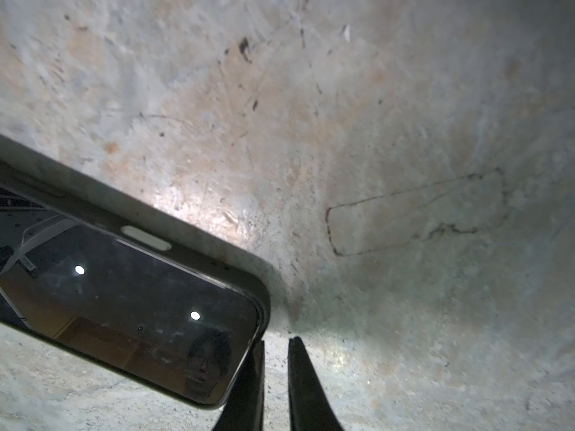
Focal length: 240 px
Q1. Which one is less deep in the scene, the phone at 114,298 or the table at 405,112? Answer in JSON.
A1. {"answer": "table"}

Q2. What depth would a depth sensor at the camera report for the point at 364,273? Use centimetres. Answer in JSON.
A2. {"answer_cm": 9.1}

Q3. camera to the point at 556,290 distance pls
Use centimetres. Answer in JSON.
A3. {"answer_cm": 8.7}

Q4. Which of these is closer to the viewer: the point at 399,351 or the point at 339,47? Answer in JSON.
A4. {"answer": "point at 339,47"}

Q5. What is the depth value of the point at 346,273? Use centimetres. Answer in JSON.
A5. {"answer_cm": 9.2}

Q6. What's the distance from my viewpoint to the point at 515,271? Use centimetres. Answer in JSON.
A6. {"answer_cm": 8.6}

